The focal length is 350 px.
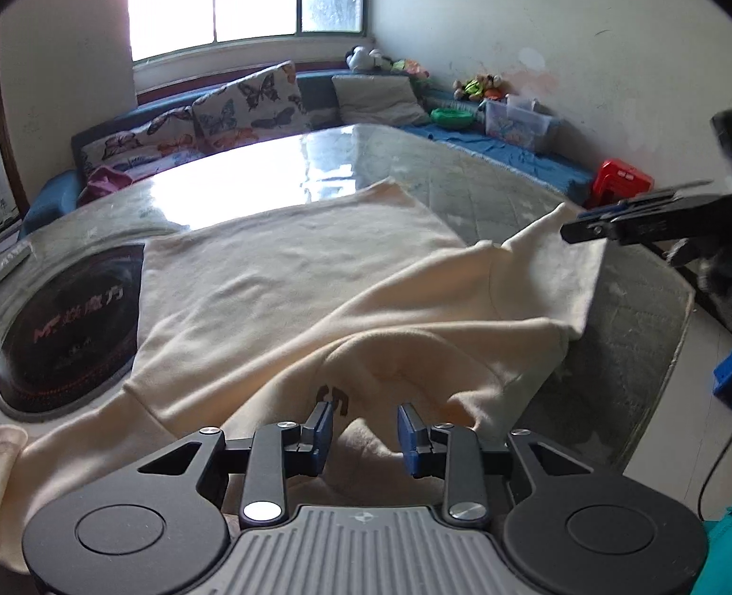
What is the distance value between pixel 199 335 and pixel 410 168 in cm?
38.0

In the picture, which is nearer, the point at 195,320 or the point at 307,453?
the point at 307,453

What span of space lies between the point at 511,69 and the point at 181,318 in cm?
237.5

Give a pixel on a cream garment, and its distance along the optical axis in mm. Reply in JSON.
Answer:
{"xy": [288, 286], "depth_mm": 258}

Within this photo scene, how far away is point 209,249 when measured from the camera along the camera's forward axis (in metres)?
0.303

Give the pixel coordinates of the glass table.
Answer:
(458, 182)

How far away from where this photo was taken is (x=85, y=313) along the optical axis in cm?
24.3

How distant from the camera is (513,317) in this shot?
0.237 metres

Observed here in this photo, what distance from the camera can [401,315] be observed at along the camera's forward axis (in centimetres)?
22.6

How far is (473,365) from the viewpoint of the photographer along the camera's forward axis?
0.176 metres

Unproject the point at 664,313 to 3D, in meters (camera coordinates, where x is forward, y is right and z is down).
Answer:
(0.254, 0.295, 0.008)

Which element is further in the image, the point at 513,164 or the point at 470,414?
the point at 513,164

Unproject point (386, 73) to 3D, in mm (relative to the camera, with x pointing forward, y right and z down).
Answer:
(2049, 138, -1540)

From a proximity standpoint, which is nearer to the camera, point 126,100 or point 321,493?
point 321,493

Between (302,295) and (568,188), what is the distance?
152.0cm

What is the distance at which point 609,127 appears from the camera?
142.6 cm

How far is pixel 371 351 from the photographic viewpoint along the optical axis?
0.580 feet

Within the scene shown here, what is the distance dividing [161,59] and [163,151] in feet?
3.505

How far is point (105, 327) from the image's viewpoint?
230 mm
